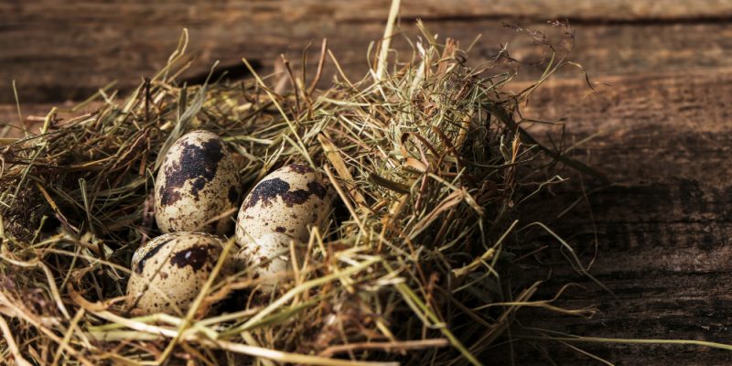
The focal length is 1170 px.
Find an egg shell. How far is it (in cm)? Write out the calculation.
Location: (197, 185)
Opposite edges: (185, 231), (210, 132)
Apparent size = √((210 − 185)² + (231 − 132)²) = 102 px
Real size ≈ 3.0 cm
Distance from the camera = focal length × real size ÷ apparent size = 1170 × 3.0 ÷ 102 = 34.4 cm
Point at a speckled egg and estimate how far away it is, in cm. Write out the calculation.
Location: (281, 216)
Opposite edges: (245, 263), (316, 171)
Apparent size = √((316 − 245)² + (263 − 171)²) = 116 px
Real size ≈ 3.2 cm
Distance from the camera = focal length × real size ÷ apparent size = 1170 × 3.2 ÷ 116 = 32.3 cm
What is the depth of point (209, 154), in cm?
34.2
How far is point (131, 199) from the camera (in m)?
0.36
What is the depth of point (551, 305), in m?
0.34
